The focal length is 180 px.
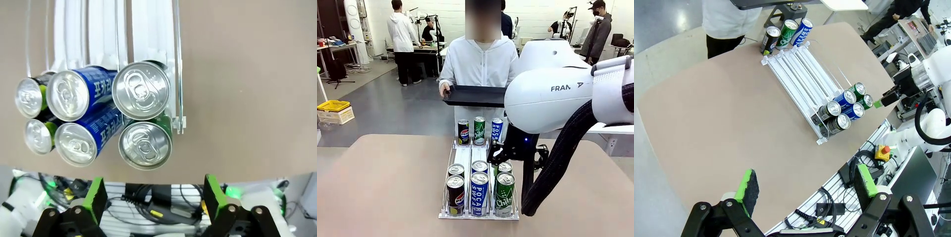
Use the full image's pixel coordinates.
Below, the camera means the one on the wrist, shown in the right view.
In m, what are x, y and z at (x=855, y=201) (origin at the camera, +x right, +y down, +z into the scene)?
(0.311, 0.401, 0.786)

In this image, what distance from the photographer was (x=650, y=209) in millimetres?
902

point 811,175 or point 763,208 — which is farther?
point 811,175

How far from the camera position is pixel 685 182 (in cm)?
43.7

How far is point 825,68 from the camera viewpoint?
766mm

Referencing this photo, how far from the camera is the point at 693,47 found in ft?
4.85

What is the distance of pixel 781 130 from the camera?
60.2 centimetres

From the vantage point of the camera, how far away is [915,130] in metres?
0.78

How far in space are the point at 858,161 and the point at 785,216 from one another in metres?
0.51

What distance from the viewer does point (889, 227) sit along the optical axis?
73.3cm

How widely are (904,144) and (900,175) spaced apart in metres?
0.19

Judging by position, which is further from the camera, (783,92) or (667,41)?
(667,41)

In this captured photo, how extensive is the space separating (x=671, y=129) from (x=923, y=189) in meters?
1.41

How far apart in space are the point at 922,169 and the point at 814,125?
0.93 meters

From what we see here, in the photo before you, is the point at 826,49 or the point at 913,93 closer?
the point at 913,93

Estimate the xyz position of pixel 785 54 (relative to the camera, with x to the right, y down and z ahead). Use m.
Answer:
(-0.027, -0.268, 0.692)

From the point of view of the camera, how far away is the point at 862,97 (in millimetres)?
617
